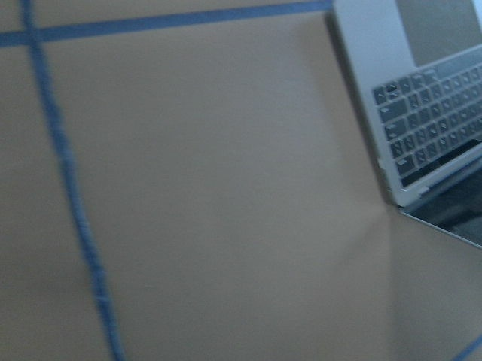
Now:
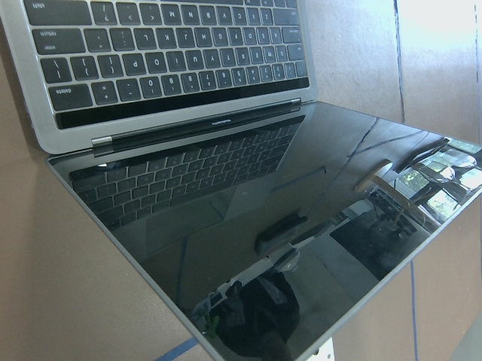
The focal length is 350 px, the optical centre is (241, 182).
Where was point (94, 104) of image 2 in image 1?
[418, 167]
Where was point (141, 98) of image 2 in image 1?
[440, 154]
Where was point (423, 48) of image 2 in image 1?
out of view
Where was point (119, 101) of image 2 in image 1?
[429, 161]
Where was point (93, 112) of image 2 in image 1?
[417, 172]
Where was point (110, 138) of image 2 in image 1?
[427, 188]
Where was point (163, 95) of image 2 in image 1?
[450, 148]
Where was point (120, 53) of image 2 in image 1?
[424, 126]
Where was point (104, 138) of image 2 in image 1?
[425, 189]
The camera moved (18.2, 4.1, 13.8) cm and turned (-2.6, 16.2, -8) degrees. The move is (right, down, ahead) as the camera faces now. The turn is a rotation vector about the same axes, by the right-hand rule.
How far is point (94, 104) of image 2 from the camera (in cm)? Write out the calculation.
In image 1: (418, 167)
Lens distortion: small
With the camera's turn undone = (418, 167) rotated by (2.6, -16.2, 8) degrees = (308, 169)
Parallax in x = 308 - 94 = 214 px
Pixels from centre = 308 - 241 = 67 px
Depth = (focal length * move right - pixels from centre * move ahead) / parallax = (350 * 18.2 - 67 * 13.8) / 214 = (6370 - 924.6) / 214 = 5445.4 / 214 = 25.4 cm
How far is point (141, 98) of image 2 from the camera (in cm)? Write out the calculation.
In image 1: (440, 154)
Lens distortion: small
With the camera's turn undone = (440, 154) rotated by (2.6, -16.2, 8) degrees = (328, 160)
Parallax in x = 328 - 141 = 187 px
Pixels from centre = 328 - 241 = 87 px
Depth = (focal length * move right - pixels from centre * move ahead) / parallax = (350 * 18.2 - 87 * 13.8) / 187 = (6370 - 1200.6) / 187 = 5169.4 / 187 = 27.6 cm
